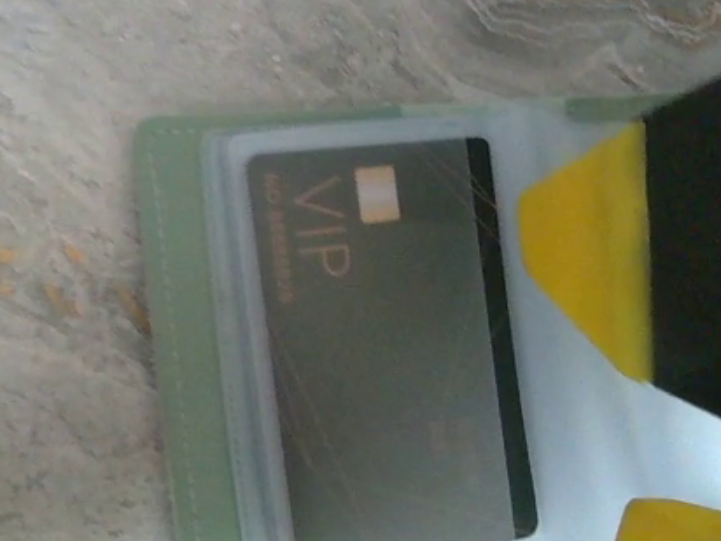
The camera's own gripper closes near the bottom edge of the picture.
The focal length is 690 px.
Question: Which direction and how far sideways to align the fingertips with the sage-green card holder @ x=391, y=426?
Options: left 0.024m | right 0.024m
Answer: right 0.024m

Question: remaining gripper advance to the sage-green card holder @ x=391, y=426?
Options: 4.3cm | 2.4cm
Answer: 4.3cm

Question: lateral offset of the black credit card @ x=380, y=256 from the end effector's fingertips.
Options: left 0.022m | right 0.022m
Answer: right 0.022m

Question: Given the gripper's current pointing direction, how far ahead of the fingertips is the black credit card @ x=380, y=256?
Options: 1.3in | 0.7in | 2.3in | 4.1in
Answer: 2.3in

